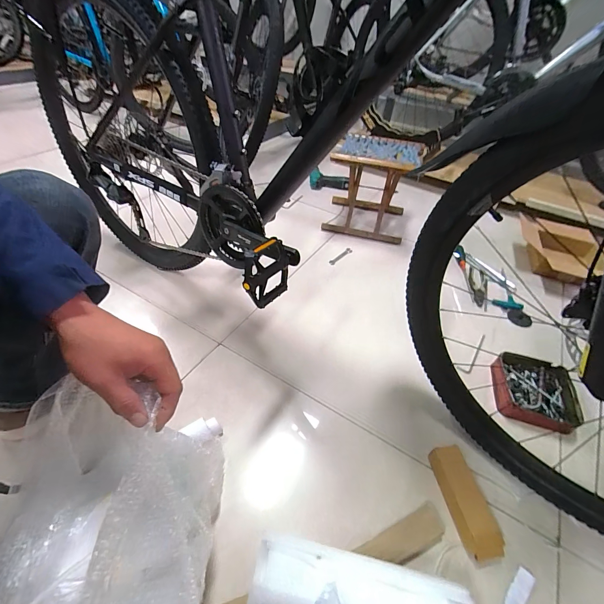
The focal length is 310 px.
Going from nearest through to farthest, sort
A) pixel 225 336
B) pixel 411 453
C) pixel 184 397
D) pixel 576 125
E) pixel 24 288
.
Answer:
1. pixel 24 288
2. pixel 576 125
3. pixel 411 453
4. pixel 184 397
5. pixel 225 336

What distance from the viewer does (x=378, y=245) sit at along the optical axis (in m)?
1.14

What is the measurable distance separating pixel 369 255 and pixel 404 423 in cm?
60.4

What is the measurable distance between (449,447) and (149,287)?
89.4 cm

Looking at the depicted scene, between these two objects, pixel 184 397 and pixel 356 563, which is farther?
pixel 184 397

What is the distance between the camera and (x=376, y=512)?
0.56 metres

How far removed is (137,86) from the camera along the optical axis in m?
1.93

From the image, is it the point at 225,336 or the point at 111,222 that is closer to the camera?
the point at 225,336

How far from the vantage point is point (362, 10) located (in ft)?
4.79

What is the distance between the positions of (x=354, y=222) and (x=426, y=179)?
1.360 feet

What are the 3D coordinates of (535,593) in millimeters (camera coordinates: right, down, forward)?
(363, 453, 487)

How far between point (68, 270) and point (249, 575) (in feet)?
1.67

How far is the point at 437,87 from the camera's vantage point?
1490 millimetres

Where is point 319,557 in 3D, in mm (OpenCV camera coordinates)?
(26, 365, 449)

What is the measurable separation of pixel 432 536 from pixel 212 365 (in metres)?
0.55

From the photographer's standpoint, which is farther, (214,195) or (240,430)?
(240,430)

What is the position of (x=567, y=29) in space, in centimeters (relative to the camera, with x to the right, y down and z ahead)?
(103.6, -106.3, 122.3)

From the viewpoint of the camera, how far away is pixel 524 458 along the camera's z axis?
0.58 meters

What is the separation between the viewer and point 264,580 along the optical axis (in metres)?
0.41

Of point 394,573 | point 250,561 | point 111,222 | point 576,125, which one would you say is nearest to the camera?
point 576,125

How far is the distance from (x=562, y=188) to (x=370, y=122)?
87.7 centimetres

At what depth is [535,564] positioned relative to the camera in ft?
1.69

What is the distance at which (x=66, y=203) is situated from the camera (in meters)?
0.39
